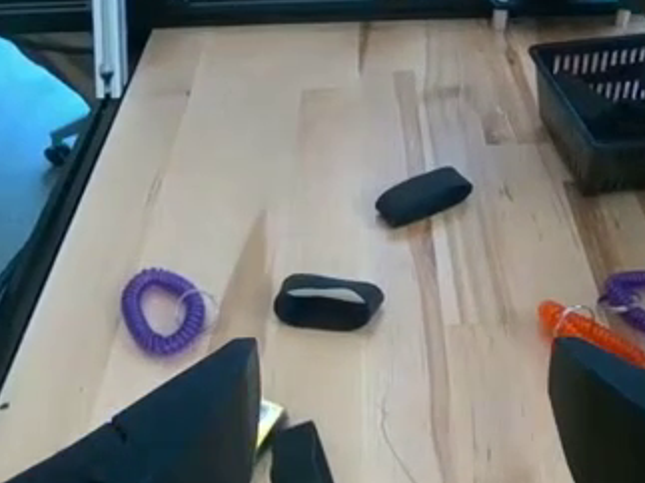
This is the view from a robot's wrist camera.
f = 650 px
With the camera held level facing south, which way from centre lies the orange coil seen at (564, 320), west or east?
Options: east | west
west
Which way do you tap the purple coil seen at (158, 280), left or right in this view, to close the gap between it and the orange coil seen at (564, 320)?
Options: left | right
right
